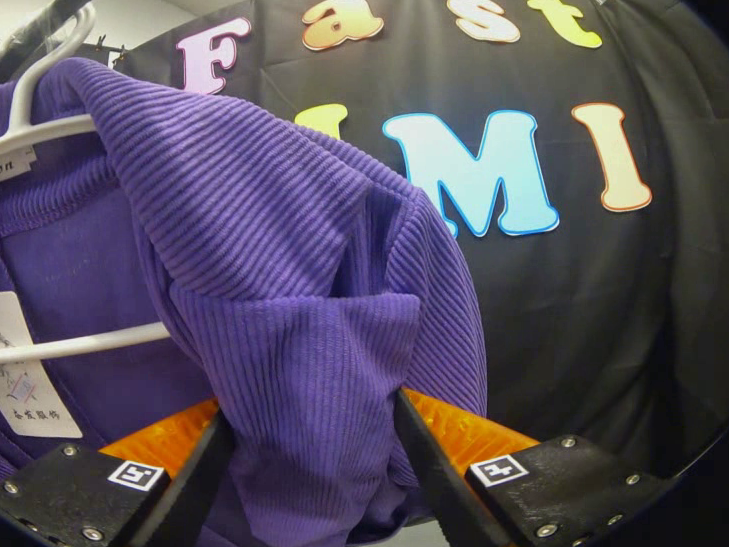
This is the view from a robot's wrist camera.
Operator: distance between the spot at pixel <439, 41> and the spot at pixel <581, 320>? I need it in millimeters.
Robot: 802 millimetres.
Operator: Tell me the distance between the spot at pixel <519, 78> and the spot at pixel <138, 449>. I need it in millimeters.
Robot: 862 millimetres.
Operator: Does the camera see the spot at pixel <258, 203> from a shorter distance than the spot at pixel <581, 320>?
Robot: Yes.
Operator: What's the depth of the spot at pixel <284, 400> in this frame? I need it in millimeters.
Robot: 102 millimetres.
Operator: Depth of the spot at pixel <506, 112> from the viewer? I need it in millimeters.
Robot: 567 millimetres.
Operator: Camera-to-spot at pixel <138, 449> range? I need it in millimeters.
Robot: 70 millimetres.
